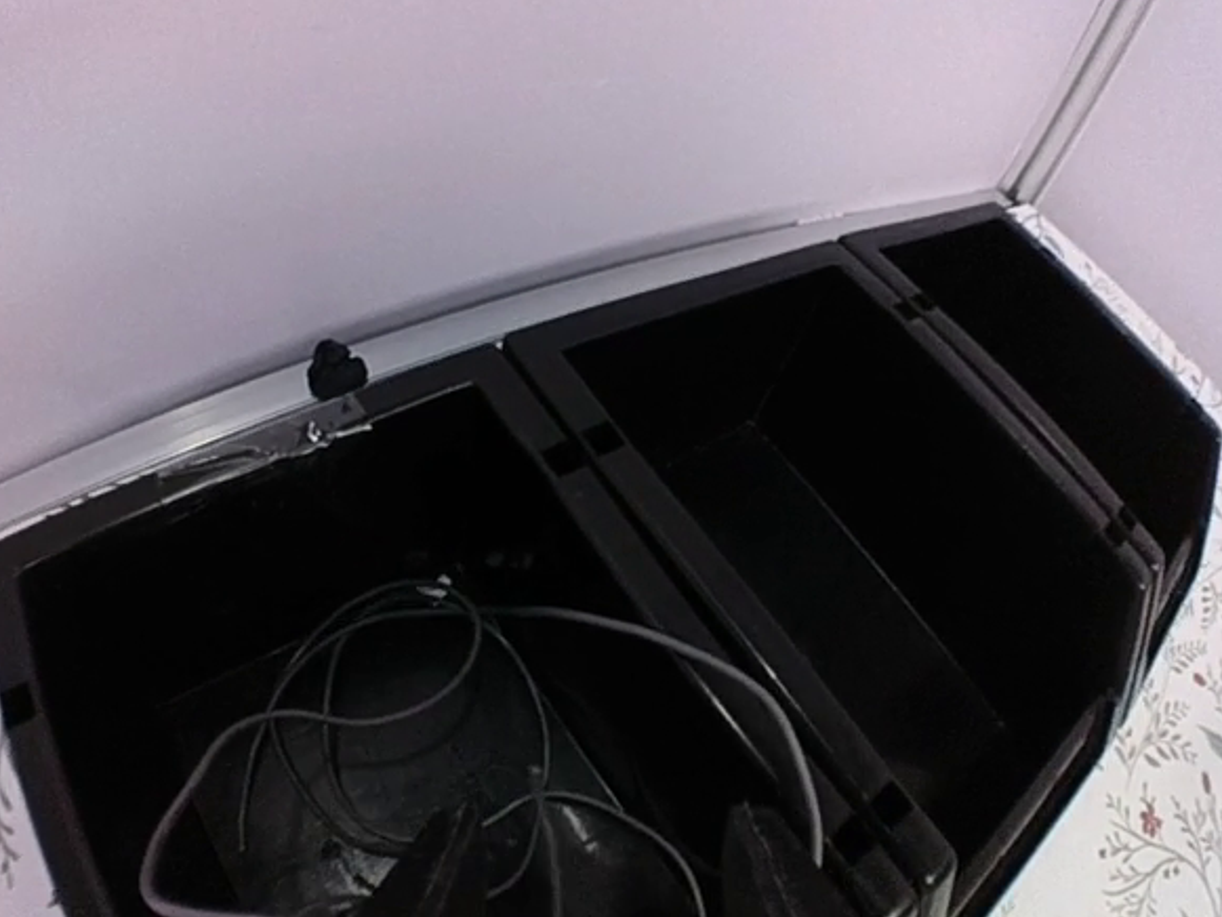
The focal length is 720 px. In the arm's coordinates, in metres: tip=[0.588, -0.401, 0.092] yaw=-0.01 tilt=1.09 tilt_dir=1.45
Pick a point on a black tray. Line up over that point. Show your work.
Black tray: at (674, 318)
Going straight down, the gripper lands at: (539, 879)
Error right in the image ~ 0.019 m
Error up in the image ~ 0.119 m
Image right, in the arm's axes = (cos(yaw), sin(yaw)) = (cos(-0.01), sin(-0.01)) = (1.000, -0.010)
Image up, in the arm's axes = (-sin(yaw), cos(yaw)) = (0.010, 1.000)
Move = error right * image right + error up * image up = 0.019 * (1.000, -0.010) + 0.119 * (0.010, 1.000) = (0.020, 0.119) m
New position = tip + move = (0.588, -0.401) + (0.020, 0.119) = (0.608, -0.282) m
Distance to move = sqrt(0.020**2 + 0.119**2) = 0.121 m
Lined up before moving (within 0.02 m)? 0.121 >= 0.02, so no
